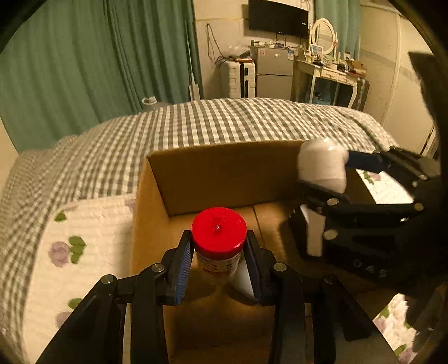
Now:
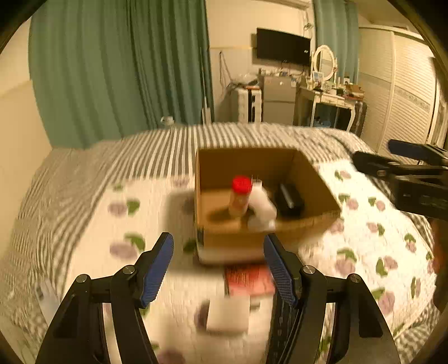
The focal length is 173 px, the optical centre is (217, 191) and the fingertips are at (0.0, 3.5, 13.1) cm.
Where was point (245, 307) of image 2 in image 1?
out of view
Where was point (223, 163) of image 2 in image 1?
[197, 172]
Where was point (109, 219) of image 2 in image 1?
[51, 269]
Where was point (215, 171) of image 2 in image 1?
[186, 187]
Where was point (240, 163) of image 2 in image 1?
[231, 169]
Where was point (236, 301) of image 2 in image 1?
out of view
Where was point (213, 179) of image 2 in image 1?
[184, 201]
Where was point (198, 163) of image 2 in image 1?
[144, 181]
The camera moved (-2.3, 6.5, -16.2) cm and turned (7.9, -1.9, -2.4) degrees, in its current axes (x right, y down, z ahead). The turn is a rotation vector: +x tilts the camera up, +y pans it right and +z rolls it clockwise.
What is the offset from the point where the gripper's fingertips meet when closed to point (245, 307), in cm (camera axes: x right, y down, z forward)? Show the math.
Match in image 1: out of view, so can't triangulate
Depth by eye ≈ 17.8 cm
Right of the camera ≈ 3.5 cm
Down from the camera ≈ 14.5 cm
From the fingertips = (right, down, depth) − fingertips = (3.5, 14.5, 17.8) − (0.0, 3.5, 13.1) = (3.5, 11.0, 4.7) cm
Is that point where the fingertips would close? no
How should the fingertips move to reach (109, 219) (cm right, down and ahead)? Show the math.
Match in image 1: (51, 269)
Lens distortion: too large to triangulate
Depth by eye ≈ 29.0 cm
Right of the camera ≈ -21.2 cm
Down from the camera ≈ 5.4 cm
From the fingertips = (right, down, depth) − fingertips = (-21.2, 5.4, 29.0) − (0.0, 3.5, 13.1) = (-21.2, 1.9, 15.9) cm
Is that point where the fingertips would close? no
